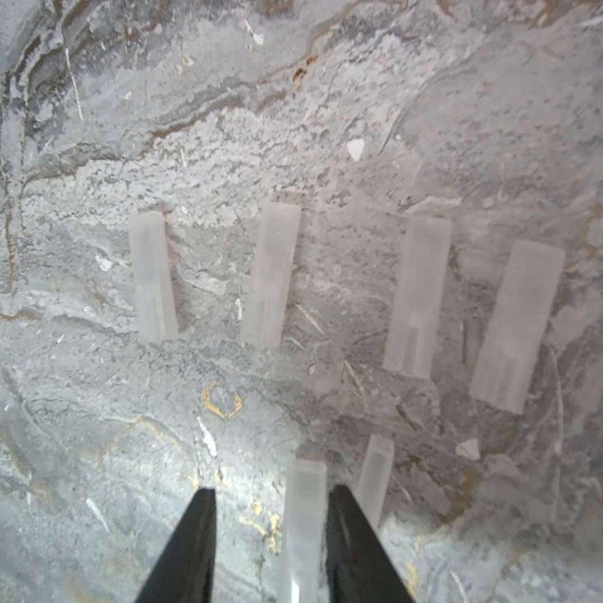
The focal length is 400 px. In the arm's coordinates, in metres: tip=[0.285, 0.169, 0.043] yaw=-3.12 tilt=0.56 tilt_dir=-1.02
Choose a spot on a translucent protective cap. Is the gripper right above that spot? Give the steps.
Translucent protective cap: at (305, 526)
Spot straight below the gripper: (310, 454)
Error right in the picture: about -0.001 m
Error up in the picture: about -0.022 m
Picture right, in the arm's axes = (cos(yaw), sin(yaw)) = (cos(-3.12), sin(-3.12)) = (-1.000, -0.022)
Picture up, in the arm's axes = (-sin(yaw), cos(yaw)) = (0.022, -1.000)
Move = error right * picture right + error up * picture up = -0.001 * (-1.000, -0.022) + (-0.022) * (0.022, -1.000) = (0.001, 0.022) m
Target = tip + move = (0.285, 0.169) + (0.001, 0.022) = (0.286, 0.191) m
Distance to move = sqrt(0.001^2 + 0.022^2) = 0.022 m
Lined up (within 0.02 m)? 0.022 >= 0.02, so no
